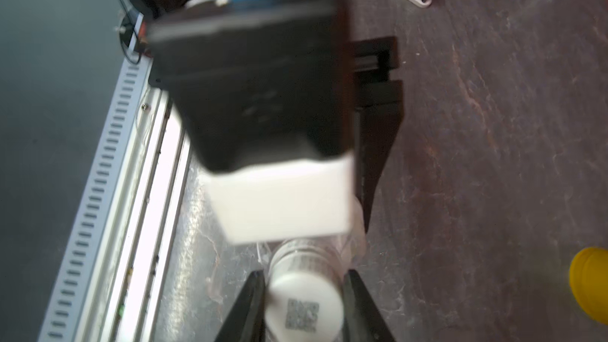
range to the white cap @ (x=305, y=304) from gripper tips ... 9 mm
